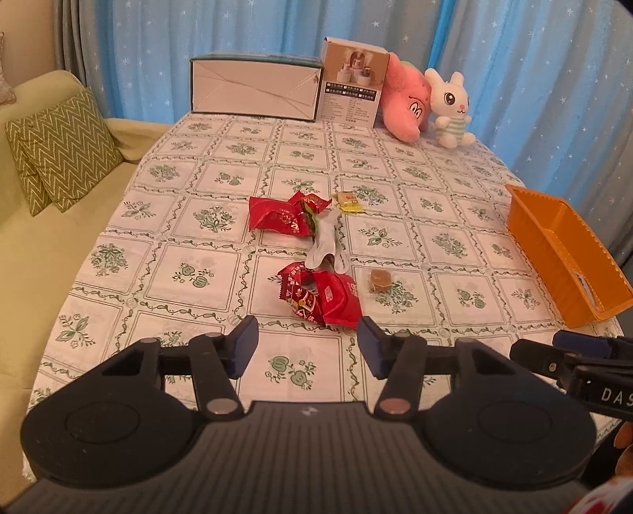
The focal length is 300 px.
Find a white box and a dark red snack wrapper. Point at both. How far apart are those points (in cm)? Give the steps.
White box: pixel (275, 86), depth ≈ 53.3 cm
Dark red snack wrapper: pixel (280, 216), depth ≈ 31.7 cm
Offset in the image plane ≈ 29.9 cm
Depth offset = 53.3 - 31.7 = 21.6 cm
Total distance = sqrt(offset in the image plane^2 + depth offset^2) = sqrt(29.9^2 + 21.6^2) = 36.9 cm
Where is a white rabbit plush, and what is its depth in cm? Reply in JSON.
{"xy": [449, 97], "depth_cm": 53.9}
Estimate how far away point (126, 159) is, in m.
1.012
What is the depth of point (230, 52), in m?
0.592
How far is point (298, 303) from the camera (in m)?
0.245
